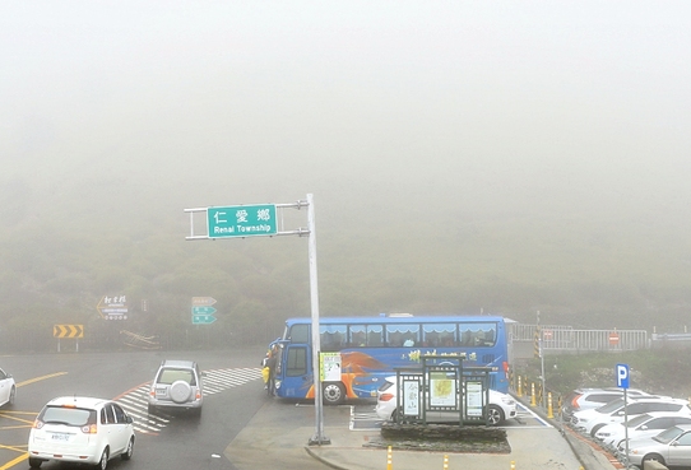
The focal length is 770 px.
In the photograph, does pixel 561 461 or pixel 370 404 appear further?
pixel 370 404

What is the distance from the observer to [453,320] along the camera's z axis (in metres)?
33.5

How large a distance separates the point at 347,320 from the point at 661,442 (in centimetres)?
1350

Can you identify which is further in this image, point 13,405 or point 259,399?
point 259,399

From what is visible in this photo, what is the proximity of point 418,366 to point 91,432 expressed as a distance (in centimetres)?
1790

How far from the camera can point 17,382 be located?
1399 inches

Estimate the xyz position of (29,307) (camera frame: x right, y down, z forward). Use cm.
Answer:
(-3206, 750, 7546)

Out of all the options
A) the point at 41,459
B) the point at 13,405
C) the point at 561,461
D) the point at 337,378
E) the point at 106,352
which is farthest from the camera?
the point at 106,352

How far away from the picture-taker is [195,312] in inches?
2240

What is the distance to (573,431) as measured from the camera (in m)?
31.3

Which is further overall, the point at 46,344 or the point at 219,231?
the point at 46,344

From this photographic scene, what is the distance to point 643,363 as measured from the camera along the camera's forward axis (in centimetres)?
5525

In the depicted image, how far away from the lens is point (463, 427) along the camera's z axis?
25970 mm

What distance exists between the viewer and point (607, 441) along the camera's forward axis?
28.2 meters

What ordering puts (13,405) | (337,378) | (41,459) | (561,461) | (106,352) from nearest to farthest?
(41,459) → (561,461) → (13,405) → (337,378) → (106,352)

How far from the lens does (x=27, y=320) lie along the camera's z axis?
63.1m

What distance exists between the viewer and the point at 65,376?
3807cm

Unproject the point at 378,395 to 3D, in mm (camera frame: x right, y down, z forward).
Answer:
(1130, 6014, 28625)

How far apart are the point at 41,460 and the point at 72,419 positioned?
1146 millimetres

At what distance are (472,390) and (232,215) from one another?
9.98 metres

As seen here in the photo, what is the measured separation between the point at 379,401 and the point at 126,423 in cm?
1094

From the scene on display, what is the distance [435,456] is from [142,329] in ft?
164

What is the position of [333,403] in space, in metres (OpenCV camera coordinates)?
(-0.60, 7.25, 32.81)
